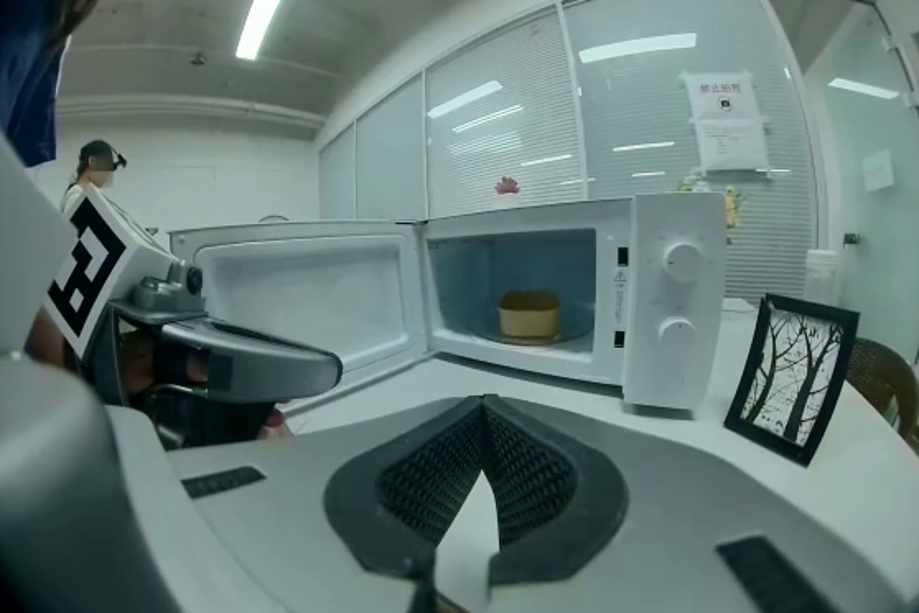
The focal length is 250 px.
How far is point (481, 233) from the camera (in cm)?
36.9
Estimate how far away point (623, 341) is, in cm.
28.0
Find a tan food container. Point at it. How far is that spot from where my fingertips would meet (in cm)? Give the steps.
Where the fingertips would meet: at (467, 391), depth ≈ 10.7 cm
Tan food container: at (529, 318), depth ≈ 39.0 cm
Forward = object depth - fingertip depth = 39.0 - 10.7 = 28.3 cm
Right of the fingertips ≈ 8.2 cm
Down from the fingertips ≈ 1.8 cm
Distance = sqrt(forward^2 + right^2 + down^2) = sqrt(28.3^2 + 8.2^2 + 1.8^2) = 29.5 cm
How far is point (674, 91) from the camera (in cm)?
79.9
